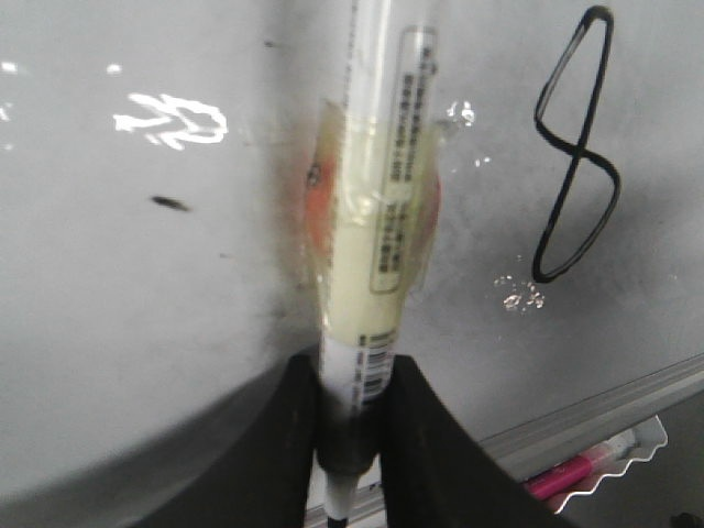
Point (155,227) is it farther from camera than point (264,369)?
no

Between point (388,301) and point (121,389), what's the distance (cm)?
about 5.2 centimeters

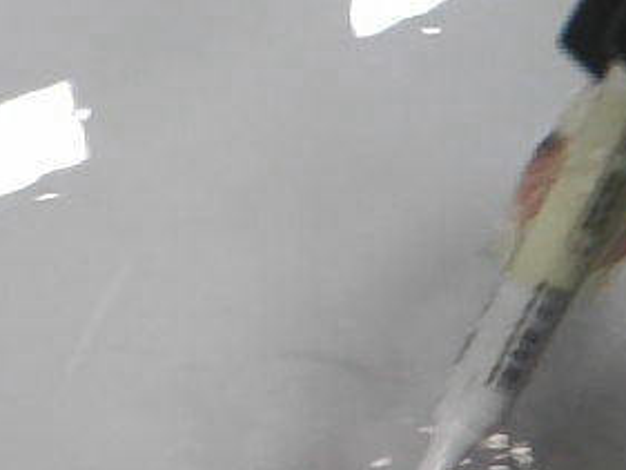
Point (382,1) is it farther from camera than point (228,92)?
yes

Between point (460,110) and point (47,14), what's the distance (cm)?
about 12.5 centimeters

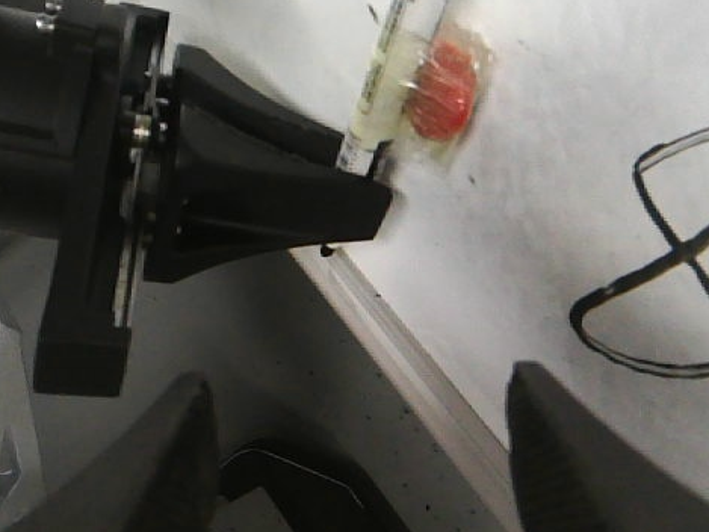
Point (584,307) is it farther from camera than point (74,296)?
yes

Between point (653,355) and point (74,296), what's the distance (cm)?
about 15.0 centimeters

